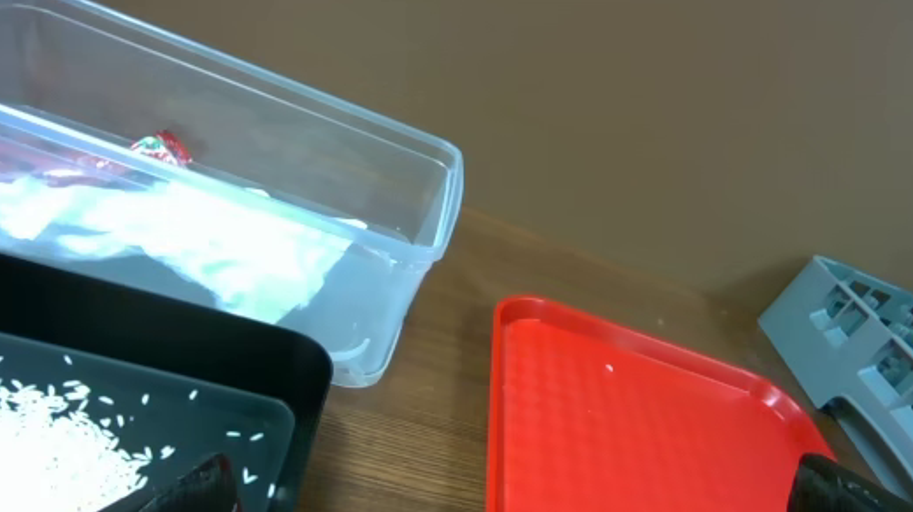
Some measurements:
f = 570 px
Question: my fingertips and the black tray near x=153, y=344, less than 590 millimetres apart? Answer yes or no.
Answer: yes

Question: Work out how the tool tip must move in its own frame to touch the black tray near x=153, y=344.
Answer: left by 183 millimetres / down by 80 millimetres / forward by 169 millimetres

